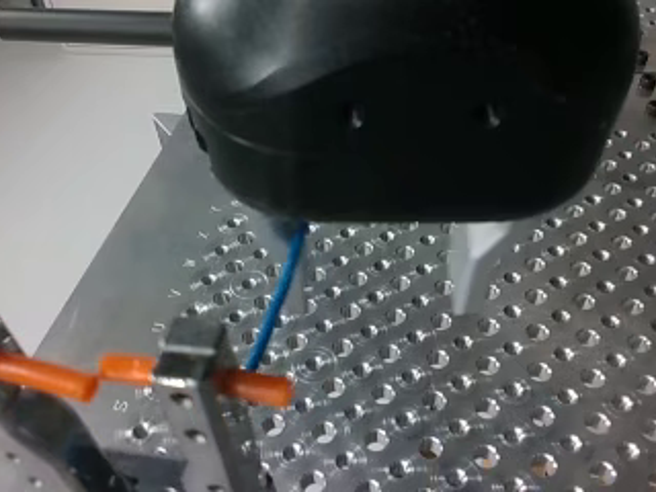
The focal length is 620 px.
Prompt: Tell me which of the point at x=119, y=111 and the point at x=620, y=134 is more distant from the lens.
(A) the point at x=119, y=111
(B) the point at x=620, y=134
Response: (A) the point at x=119, y=111

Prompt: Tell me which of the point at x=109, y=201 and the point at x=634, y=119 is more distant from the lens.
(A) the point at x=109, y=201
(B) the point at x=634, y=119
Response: (A) the point at x=109, y=201

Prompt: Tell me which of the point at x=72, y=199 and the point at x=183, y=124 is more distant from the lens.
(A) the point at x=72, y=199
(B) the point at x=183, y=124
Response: (A) the point at x=72, y=199

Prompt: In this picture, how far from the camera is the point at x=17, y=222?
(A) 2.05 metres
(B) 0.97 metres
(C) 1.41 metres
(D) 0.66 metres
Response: (C) 1.41 metres

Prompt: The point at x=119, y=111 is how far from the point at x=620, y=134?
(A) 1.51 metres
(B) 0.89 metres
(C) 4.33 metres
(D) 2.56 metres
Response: (A) 1.51 metres

